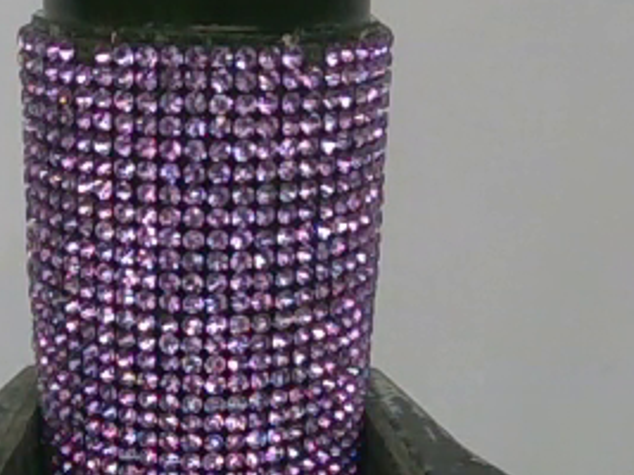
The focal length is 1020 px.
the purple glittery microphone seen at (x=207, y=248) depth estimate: 10.0 cm
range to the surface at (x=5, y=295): 80.8 cm
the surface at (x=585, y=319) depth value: 67.9 cm
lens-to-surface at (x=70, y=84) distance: 10.0 cm
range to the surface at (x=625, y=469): 69.5 cm
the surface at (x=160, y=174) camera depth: 9.9 cm
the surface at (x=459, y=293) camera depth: 72.9 cm
